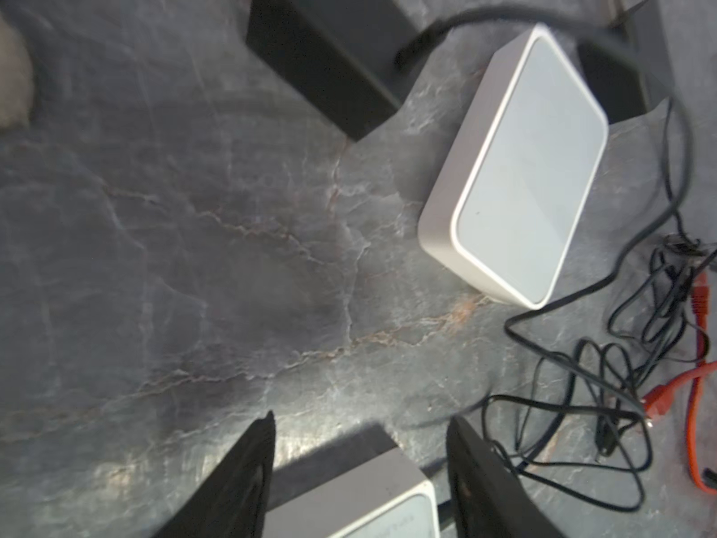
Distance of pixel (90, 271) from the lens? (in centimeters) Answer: Approximately 8.9 centimeters.
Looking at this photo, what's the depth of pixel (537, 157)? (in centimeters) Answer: Approximately 13.5 centimeters.
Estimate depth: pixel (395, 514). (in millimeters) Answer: Approximately 116 millimeters.
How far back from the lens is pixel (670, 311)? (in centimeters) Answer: Approximately 23.7 centimeters.
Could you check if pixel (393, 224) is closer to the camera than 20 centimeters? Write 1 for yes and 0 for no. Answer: 1
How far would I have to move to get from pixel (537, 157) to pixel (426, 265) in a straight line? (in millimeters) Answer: Approximately 66 millimeters.
